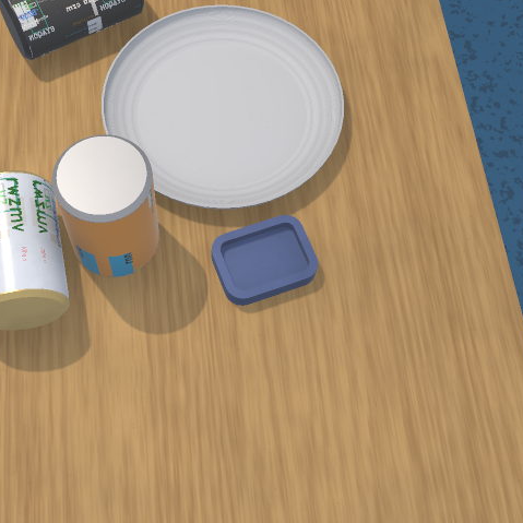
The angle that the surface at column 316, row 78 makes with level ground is 24°.
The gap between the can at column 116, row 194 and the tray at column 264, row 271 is 5 centimetres.
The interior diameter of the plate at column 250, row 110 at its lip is 21 centimetres.
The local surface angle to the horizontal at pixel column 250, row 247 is 0°.
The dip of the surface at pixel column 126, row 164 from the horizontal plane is 0°.
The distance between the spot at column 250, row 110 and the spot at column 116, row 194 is 21 centimetres.
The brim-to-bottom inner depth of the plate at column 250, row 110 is 2 centimetres.
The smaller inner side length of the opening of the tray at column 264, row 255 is 5 centimetres.
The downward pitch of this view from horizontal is 66°.
